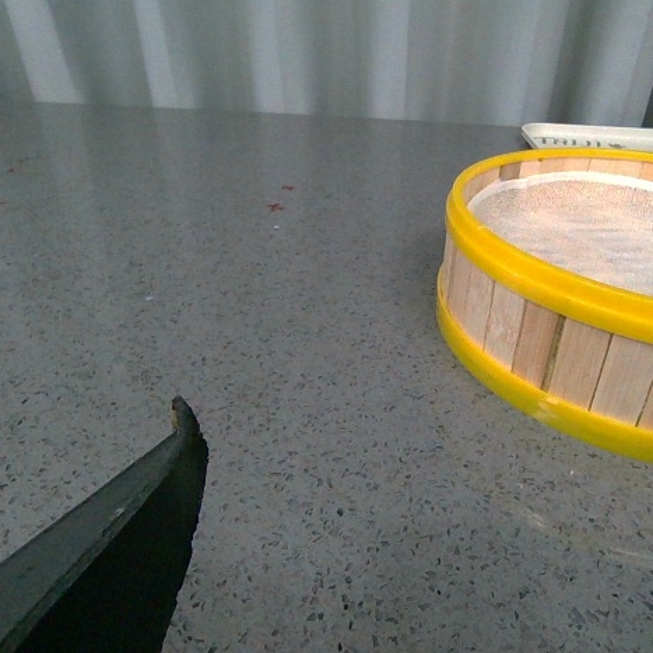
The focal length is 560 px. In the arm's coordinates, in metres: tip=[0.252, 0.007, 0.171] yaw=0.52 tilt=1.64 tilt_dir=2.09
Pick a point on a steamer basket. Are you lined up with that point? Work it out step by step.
Steamer basket: pixel (606, 362)
Where the gripper would land, going straight down: below the picture
Offset right in the picture ≈ 0.075 m
Offset up in the picture ≈ 0.097 m
Picture right, in the arm's axes = (cos(yaw), sin(yaw)) = (cos(0.52), sin(0.52)) = (0.868, 0.497)
Picture up, in the arm's axes = (-sin(yaw), cos(yaw)) = (-0.497, 0.868)
Move = offset right × picture right + offset up × picture up = 0.075 × (0.868, 0.497) + 0.097 × (-0.497, 0.868) = (0.017, 0.121) m
Target = tip + move = (0.252, 0.007) + (0.017, 0.121) = (0.269, 0.128) m
Length of the move = √(0.017² + 0.121²) = 0.122 m
Lined up (within 0.02 m)? 0.122 ≥ 0.02, so no
